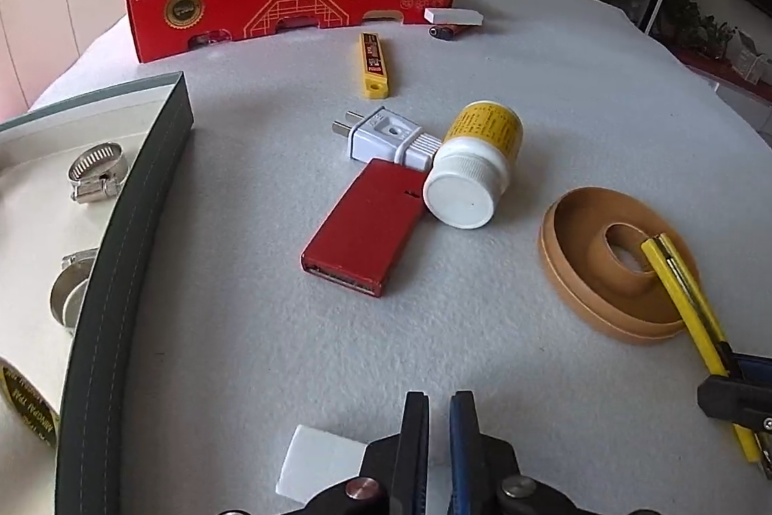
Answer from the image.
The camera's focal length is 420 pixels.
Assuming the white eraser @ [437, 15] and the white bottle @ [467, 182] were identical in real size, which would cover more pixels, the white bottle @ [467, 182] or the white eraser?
The white bottle
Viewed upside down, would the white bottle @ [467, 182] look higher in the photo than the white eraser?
Yes
